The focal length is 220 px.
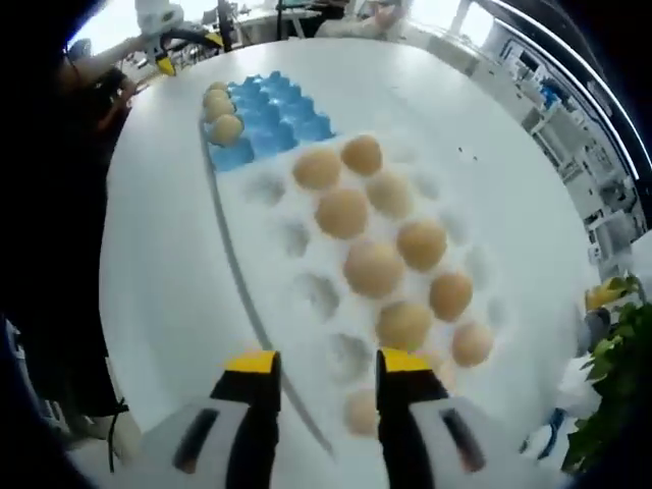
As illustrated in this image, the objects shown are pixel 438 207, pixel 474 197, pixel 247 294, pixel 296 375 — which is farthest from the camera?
pixel 474 197

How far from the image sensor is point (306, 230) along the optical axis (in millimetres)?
168

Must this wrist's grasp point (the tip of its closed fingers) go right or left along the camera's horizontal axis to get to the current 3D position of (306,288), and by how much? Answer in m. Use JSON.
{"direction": "left", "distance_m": 0.027}

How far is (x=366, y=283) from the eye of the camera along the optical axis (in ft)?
0.492

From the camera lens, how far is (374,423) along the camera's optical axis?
0.422 feet

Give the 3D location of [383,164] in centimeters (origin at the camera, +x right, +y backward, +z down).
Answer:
(5.6, -19.9, -8.8)

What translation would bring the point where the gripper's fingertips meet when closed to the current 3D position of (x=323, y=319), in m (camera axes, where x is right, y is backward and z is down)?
(-0.015, -0.019, -0.007)

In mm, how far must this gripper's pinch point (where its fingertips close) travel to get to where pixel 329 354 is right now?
24

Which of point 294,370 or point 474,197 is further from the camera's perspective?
point 474,197

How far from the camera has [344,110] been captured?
276mm

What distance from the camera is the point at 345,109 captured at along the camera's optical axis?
0.277 m

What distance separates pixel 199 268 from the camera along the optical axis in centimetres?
17.5

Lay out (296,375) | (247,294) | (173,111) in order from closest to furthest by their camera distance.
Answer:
(296,375), (247,294), (173,111)

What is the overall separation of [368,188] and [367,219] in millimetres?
31

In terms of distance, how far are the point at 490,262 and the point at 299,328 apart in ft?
0.741

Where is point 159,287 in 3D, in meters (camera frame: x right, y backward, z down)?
(-0.168, -0.163, 0.037)

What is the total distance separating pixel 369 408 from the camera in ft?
0.434

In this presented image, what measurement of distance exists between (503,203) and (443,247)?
223 millimetres

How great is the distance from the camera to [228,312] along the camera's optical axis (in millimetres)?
165

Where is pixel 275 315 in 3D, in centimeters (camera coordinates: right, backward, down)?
(-3.8, -14.6, 4.6)

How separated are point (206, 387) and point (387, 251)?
19.5cm

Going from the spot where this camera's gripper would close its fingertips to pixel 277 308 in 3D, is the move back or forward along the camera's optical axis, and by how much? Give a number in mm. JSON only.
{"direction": "forward", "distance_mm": 20}

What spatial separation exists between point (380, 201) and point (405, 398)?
0.493 feet

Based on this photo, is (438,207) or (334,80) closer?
(438,207)

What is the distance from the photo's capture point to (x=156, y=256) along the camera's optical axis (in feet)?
0.567

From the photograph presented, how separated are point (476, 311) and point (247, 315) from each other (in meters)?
0.206

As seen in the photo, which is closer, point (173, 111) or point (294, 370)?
point (294, 370)
